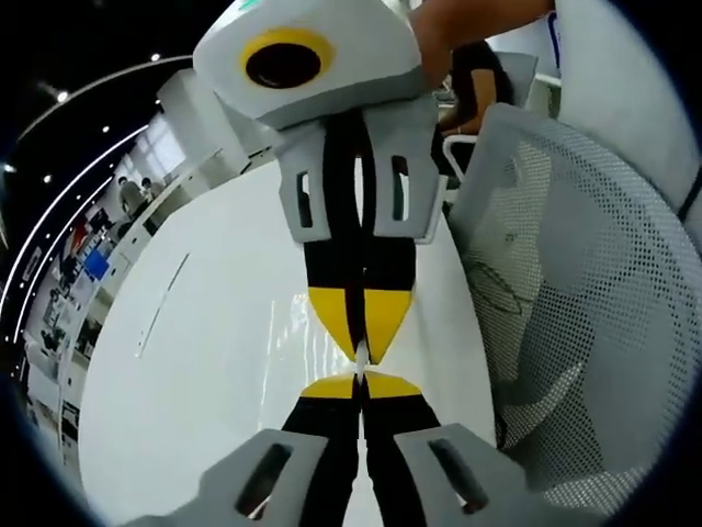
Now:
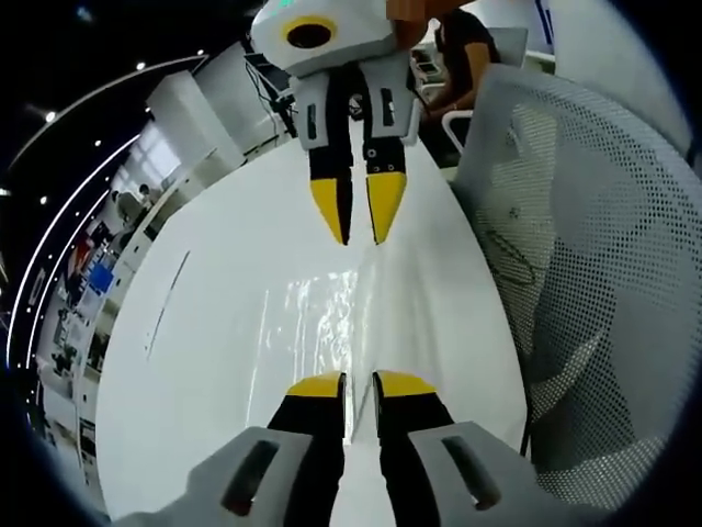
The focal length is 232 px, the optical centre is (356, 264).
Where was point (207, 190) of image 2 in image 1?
[210, 192]
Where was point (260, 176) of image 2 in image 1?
[264, 185]
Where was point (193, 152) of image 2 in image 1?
[199, 149]
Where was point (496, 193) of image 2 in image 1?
[489, 228]
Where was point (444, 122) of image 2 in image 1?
[446, 144]
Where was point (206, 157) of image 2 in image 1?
[211, 156]
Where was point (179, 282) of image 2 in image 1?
[178, 283]
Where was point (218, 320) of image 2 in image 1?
[216, 325]
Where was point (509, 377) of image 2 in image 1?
[485, 399]
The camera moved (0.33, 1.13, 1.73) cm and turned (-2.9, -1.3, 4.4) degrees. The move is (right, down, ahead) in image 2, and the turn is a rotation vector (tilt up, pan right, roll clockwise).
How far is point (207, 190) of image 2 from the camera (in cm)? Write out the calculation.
Same point in image 1: (210, 192)
Lens distortion: too large to triangulate
Depth by eye ~ 81.4 cm
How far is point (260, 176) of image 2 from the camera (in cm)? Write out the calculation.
Same point in image 1: (264, 185)
Lens distortion: too large to triangulate
Depth by eye ~ 57.9 cm
